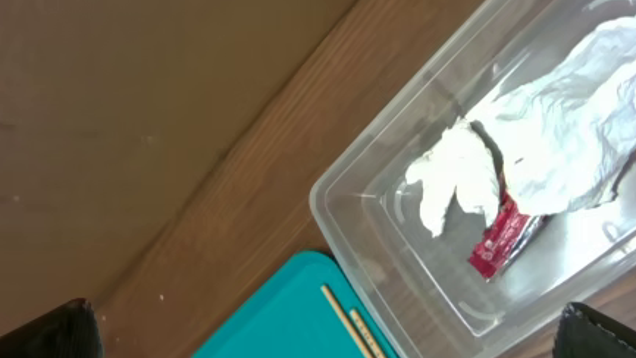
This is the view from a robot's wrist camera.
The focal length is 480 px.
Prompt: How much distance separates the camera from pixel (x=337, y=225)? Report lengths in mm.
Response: Roughly 410 millimeters

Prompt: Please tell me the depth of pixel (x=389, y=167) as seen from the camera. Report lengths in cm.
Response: Roughly 46.8 centimeters

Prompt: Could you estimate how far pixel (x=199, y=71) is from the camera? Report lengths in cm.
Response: Roughly 50.1 centimeters

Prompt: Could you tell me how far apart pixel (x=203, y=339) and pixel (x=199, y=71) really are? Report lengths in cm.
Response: Roughly 36.2 centimeters

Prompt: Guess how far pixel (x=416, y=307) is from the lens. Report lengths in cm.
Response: Roughly 46.3 centimeters

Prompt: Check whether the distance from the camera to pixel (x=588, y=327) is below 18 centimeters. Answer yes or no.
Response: Yes

